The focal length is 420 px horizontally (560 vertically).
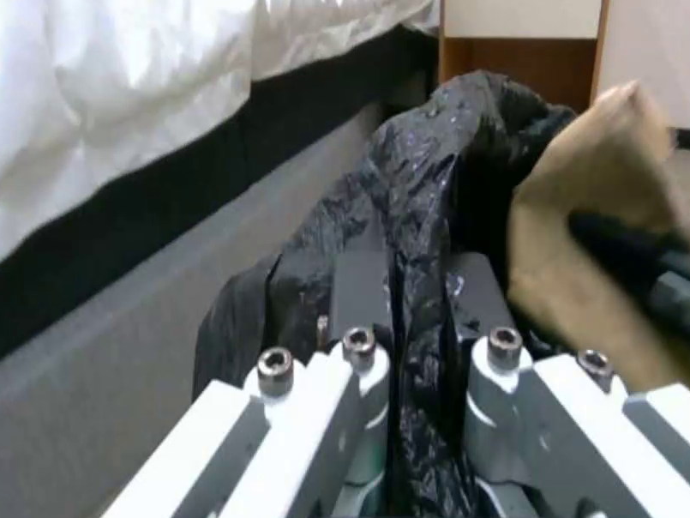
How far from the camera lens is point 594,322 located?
148 millimetres

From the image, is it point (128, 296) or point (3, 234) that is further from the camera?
point (128, 296)

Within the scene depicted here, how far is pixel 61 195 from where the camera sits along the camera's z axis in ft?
1.312

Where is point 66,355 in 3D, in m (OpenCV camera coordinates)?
(-0.278, 0.072, 0.432)

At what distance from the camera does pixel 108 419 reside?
479 millimetres

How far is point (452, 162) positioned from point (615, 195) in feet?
0.217

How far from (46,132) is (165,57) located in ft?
0.405

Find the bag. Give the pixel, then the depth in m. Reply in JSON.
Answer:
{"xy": [410, 220], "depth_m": 0.123}

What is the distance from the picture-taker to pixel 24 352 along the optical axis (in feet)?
1.366

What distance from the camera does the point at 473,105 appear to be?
5.64 inches

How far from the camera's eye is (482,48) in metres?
1.237

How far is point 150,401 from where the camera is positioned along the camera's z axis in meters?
0.522

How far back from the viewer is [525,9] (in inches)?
39.67

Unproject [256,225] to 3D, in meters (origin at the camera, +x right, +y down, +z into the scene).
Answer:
(-0.133, -0.038, 0.642)

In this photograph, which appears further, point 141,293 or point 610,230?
point 141,293

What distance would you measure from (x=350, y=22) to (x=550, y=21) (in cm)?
54.2

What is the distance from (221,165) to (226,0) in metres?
0.178

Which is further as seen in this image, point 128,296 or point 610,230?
point 128,296
